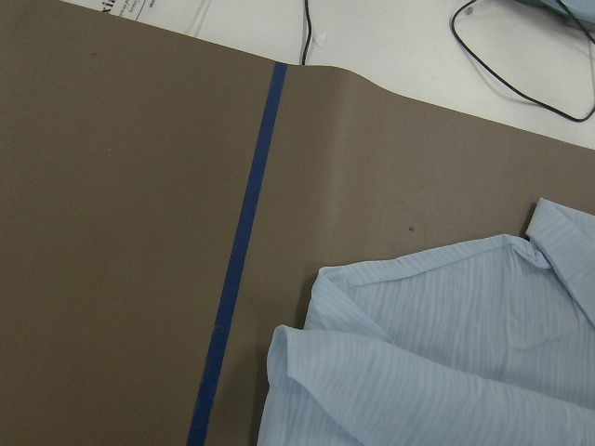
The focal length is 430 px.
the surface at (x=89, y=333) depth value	25.2 cm
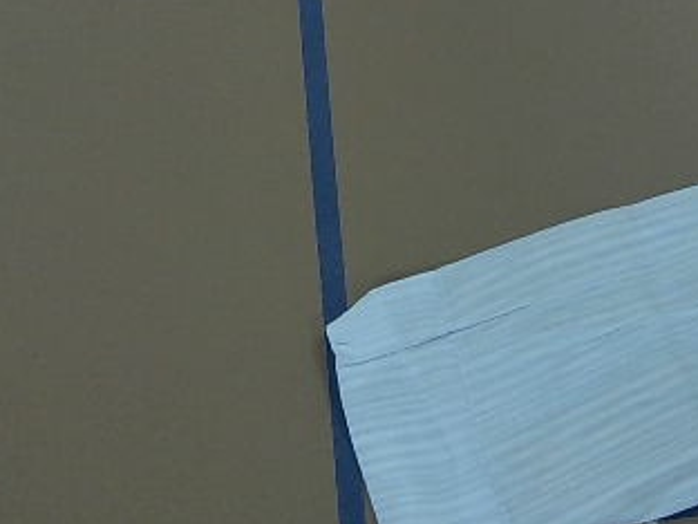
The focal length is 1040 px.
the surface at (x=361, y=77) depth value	44.4 cm
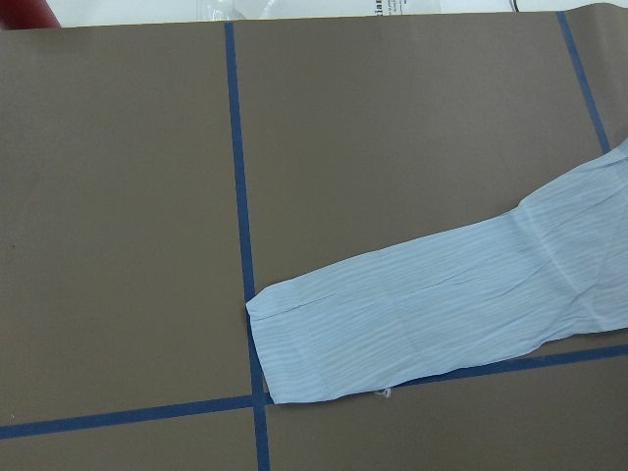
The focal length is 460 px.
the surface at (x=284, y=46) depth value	50.1 cm
